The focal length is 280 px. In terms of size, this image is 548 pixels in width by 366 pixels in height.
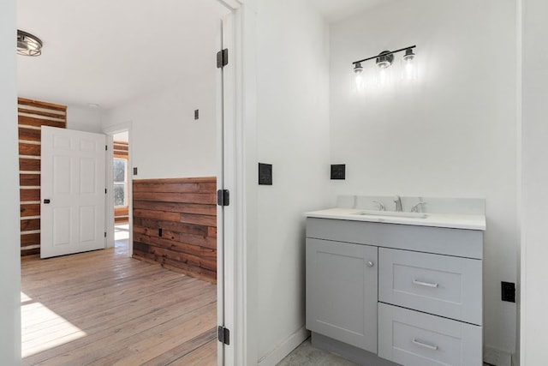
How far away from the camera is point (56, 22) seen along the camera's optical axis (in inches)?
92.4

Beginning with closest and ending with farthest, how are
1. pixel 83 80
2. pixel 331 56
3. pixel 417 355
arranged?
pixel 417 355
pixel 331 56
pixel 83 80

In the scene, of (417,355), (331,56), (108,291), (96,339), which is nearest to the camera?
(417,355)

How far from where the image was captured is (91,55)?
293 cm

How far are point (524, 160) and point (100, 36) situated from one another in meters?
3.20

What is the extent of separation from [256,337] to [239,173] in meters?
0.92

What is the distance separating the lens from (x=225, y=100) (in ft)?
5.10

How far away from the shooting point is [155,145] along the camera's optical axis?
4.03m

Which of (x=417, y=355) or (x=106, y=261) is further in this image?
(x=106, y=261)

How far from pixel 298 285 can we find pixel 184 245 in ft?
6.79

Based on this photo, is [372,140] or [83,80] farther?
[83,80]

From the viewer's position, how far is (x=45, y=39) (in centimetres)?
258

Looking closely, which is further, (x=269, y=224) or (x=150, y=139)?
(x=150, y=139)

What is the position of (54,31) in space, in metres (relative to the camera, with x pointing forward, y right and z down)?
(2.46, -1.92, -1.33)

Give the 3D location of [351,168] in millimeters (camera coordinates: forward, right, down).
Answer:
(2301, 634, -119)

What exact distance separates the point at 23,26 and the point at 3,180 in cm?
256

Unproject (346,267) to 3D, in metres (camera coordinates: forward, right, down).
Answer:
(1.73, 0.45, 0.52)

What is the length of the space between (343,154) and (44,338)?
2.66m

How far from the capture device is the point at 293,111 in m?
1.94

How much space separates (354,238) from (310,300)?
0.54m

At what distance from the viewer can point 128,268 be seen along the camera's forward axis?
3.78m

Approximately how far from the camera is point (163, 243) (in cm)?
387

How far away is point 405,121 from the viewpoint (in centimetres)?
207
